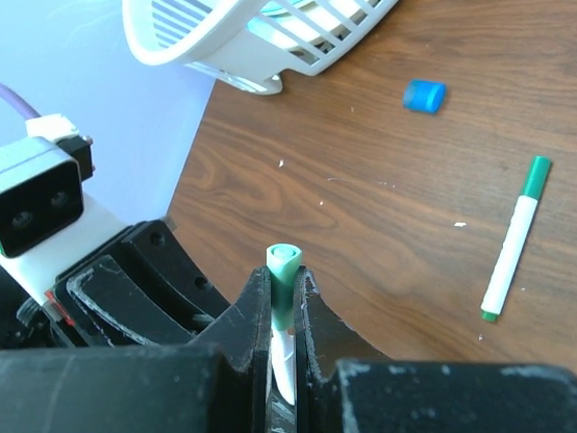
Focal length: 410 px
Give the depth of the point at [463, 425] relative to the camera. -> Approximately 3.0 centimetres
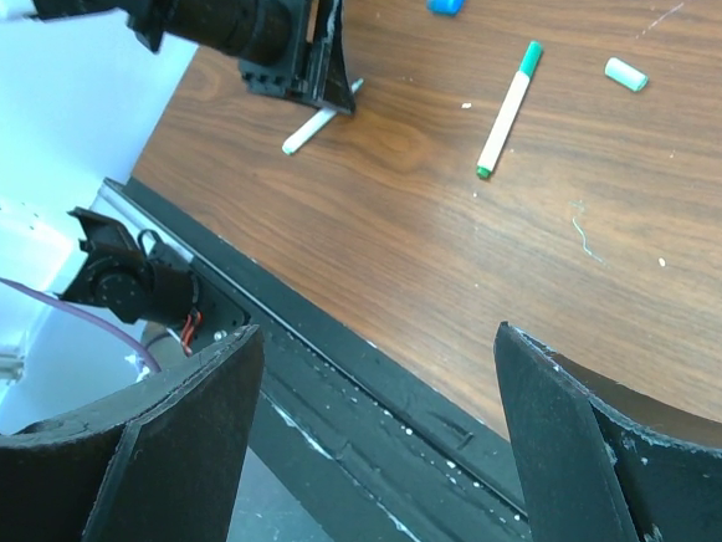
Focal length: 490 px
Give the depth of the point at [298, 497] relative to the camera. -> Approximately 41.7 centimetres
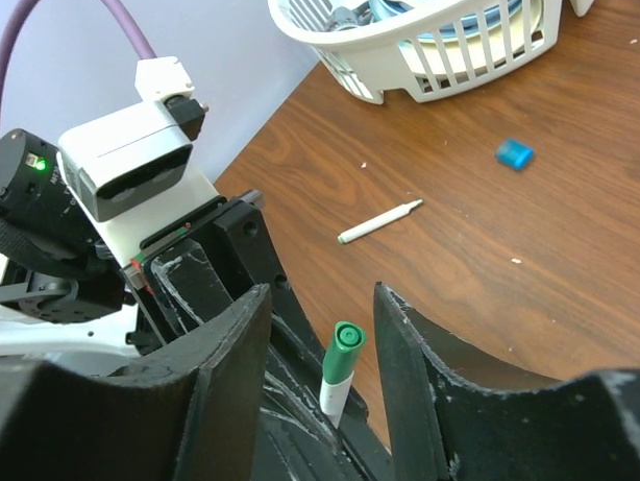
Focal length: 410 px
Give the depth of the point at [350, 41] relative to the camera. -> Approximately 42.2 centimetres
